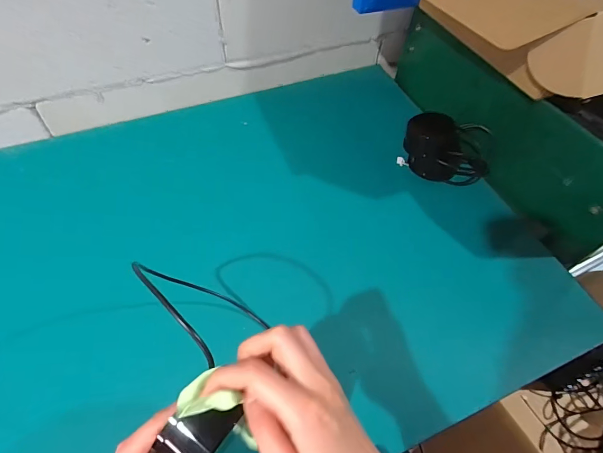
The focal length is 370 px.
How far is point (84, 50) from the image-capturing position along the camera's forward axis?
1.711 feet

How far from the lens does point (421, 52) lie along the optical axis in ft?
2.160

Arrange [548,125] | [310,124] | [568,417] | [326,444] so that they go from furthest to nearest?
[568,417], [310,124], [548,125], [326,444]

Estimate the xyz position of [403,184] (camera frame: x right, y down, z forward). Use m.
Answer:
(0.158, -0.063, 0.570)

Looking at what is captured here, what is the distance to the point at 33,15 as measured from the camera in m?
0.471

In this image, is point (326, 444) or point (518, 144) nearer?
point (326, 444)

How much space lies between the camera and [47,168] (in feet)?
1.855

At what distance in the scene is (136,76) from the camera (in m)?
0.579

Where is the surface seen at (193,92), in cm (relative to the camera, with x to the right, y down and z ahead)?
(-18.5, -22.8, 63.9)

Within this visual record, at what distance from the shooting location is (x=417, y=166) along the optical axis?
576 millimetres

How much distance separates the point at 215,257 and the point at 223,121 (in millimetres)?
259

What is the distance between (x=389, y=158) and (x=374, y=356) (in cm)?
32.1

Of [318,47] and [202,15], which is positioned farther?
[318,47]

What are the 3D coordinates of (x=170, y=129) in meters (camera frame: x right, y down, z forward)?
(-0.214, -0.158, 0.611)

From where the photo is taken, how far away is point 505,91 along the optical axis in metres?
0.527

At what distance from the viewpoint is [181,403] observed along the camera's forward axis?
0.756 ft

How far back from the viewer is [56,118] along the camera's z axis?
580mm

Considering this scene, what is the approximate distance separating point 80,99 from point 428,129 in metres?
0.530

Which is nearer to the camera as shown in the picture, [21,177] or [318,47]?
[21,177]

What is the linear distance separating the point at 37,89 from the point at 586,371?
46.52 inches

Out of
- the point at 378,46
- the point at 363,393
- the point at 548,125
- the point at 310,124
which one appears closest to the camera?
the point at 363,393

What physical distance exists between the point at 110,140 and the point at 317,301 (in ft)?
1.400

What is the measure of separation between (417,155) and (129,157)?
0.449 m
